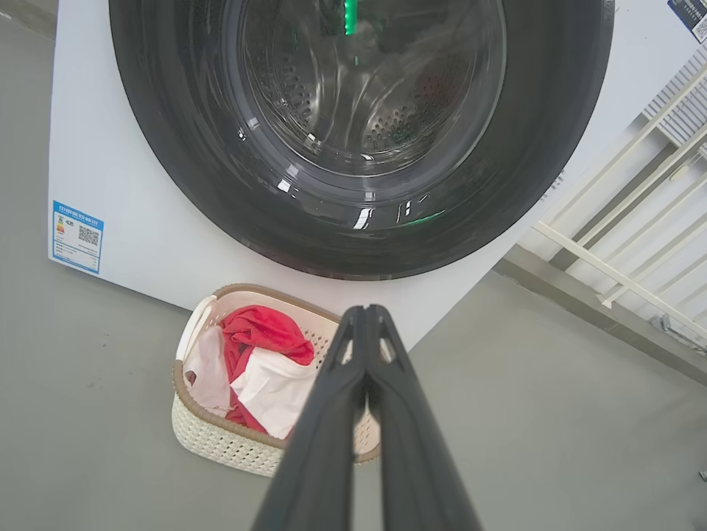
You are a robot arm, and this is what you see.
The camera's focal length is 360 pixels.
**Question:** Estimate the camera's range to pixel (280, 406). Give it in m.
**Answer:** Looks like 0.451 metres.

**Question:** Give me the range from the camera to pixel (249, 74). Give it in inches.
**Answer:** 15.6 inches, roughly.

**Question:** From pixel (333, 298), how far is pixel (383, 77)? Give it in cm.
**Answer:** 31.0 centimetres

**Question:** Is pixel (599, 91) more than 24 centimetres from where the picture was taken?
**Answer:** Yes

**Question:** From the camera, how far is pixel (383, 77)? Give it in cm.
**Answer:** Approximately 43.1 centimetres.

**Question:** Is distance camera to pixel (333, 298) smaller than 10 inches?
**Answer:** No

